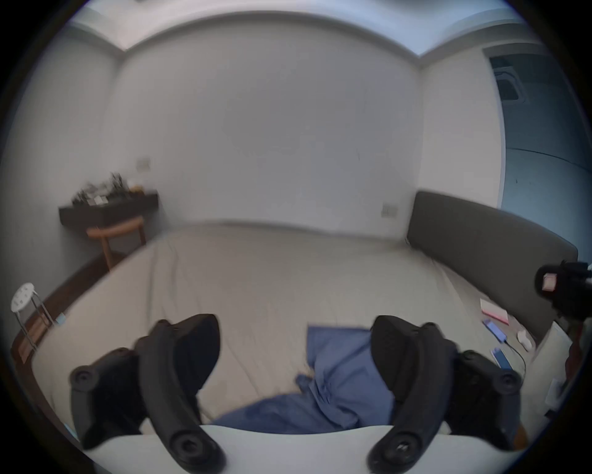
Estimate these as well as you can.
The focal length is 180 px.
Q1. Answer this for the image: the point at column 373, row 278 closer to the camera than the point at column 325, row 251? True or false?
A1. True

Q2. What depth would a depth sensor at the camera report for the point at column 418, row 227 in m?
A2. 1.326 m

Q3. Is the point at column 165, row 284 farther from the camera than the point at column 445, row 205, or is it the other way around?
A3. The point at column 445, row 205

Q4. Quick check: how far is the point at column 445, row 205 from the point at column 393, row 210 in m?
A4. 0.484 m

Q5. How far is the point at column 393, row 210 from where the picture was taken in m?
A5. 1.426 m

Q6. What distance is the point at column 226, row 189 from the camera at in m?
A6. 1.238 m

